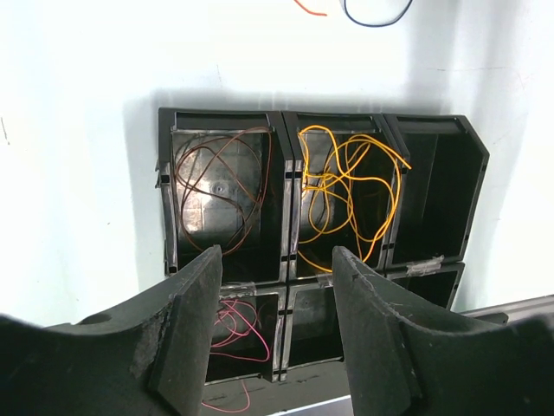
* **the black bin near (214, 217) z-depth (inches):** 15.6
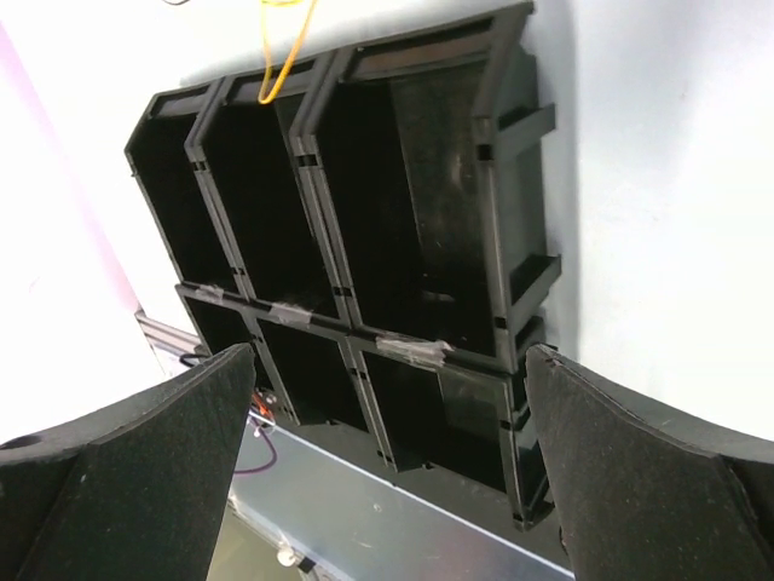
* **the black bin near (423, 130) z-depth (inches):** 12.3
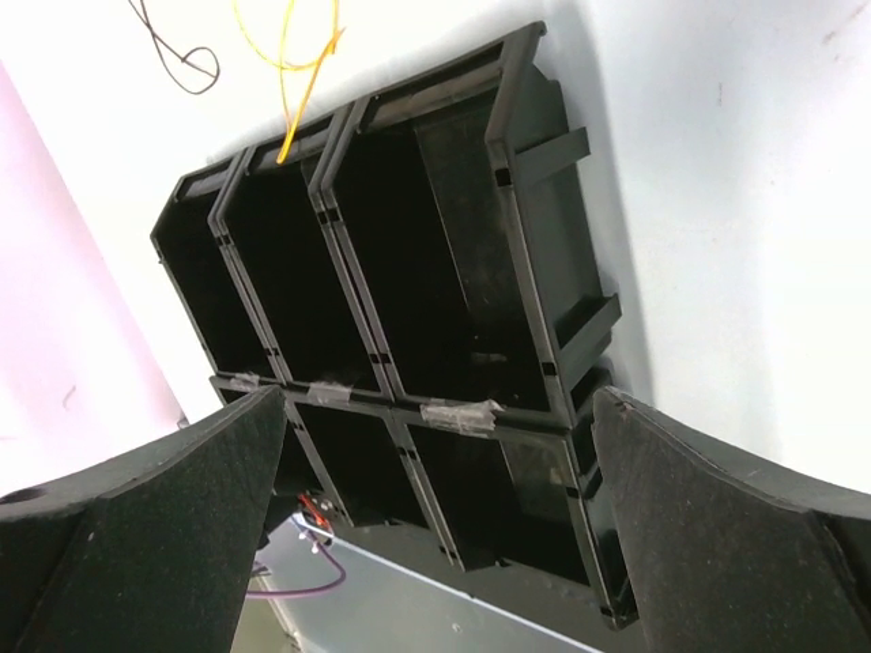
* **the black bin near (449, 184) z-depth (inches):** 13.0
